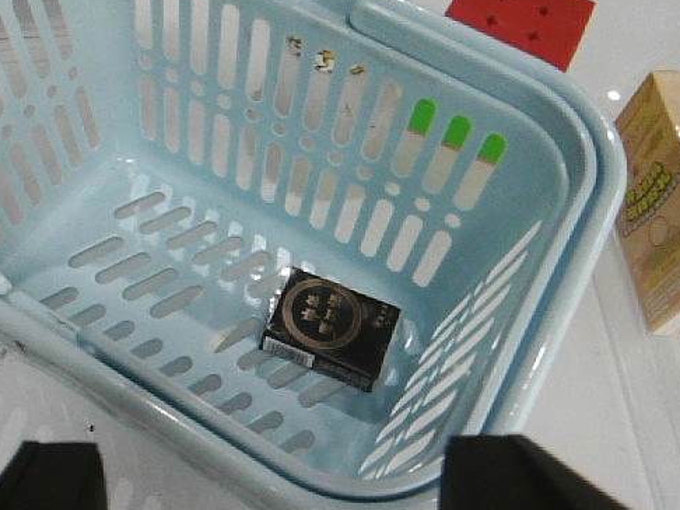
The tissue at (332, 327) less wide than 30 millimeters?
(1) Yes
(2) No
2
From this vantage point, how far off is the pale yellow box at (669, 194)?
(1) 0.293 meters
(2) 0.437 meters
2
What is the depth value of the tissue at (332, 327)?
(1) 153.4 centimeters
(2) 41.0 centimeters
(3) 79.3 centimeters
2
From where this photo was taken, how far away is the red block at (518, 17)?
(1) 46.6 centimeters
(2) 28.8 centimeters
1
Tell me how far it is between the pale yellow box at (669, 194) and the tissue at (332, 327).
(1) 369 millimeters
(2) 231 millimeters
2
